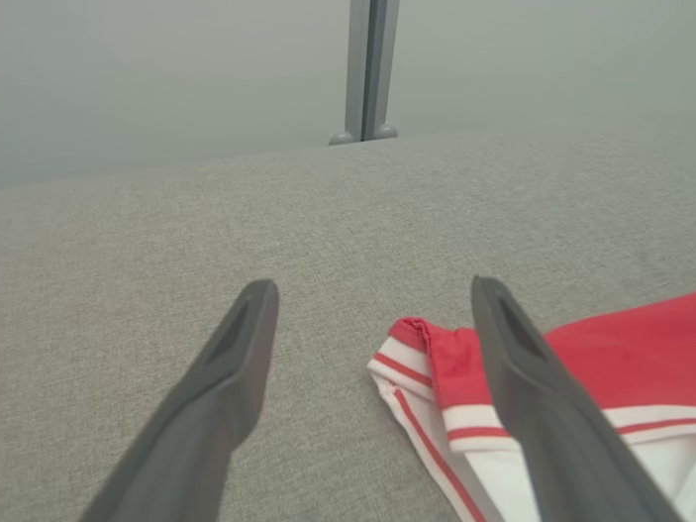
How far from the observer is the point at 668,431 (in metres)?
0.192

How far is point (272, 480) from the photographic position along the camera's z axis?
0.588 feet

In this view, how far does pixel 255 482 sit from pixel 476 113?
72.3 cm

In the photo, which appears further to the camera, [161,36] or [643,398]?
[161,36]

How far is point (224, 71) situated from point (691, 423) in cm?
58.3

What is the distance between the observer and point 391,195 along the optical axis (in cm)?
33.4

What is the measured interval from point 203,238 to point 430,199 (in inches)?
5.88

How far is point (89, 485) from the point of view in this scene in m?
0.178

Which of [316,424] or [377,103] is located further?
[377,103]

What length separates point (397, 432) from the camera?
19.5 cm

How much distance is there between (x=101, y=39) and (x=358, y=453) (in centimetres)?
53.4

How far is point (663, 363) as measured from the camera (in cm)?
22.0

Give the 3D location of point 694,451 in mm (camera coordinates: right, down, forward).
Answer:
(142, 78, 186)

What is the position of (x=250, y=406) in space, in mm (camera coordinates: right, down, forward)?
(-17, 25, 86)

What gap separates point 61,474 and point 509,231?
0.849 ft

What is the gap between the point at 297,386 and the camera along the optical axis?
20.9 cm

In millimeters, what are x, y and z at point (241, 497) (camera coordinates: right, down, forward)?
(-37, 84, 174)

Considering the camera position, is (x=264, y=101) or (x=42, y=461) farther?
(x=264, y=101)

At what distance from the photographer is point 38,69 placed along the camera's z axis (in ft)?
1.722

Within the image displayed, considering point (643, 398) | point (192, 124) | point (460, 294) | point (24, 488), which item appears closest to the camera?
point (24, 488)

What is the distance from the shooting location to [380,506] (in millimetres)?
173

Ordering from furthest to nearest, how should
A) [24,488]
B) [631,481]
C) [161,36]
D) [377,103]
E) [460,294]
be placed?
[377,103], [161,36], [460,294], [24,488], [631,481]

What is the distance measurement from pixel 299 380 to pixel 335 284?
0.063 m
